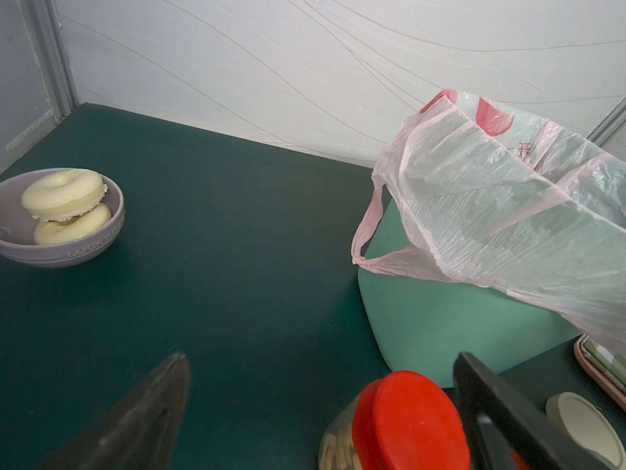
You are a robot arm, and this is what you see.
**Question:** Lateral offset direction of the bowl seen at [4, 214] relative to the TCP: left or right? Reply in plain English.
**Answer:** Horizontally, the bowl seen at [4, 214] is offset from the gripper to the left.

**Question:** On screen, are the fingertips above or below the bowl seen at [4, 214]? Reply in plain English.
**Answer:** In the photo, the fingertips are below the bowl seen at [4, 214].

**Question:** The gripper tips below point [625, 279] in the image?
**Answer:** Yes.

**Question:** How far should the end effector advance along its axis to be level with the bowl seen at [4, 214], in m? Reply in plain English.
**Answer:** Looking down the gripper's axis, the fingertips are behind the bowl seen at [4, 214] by 0.176 meters.

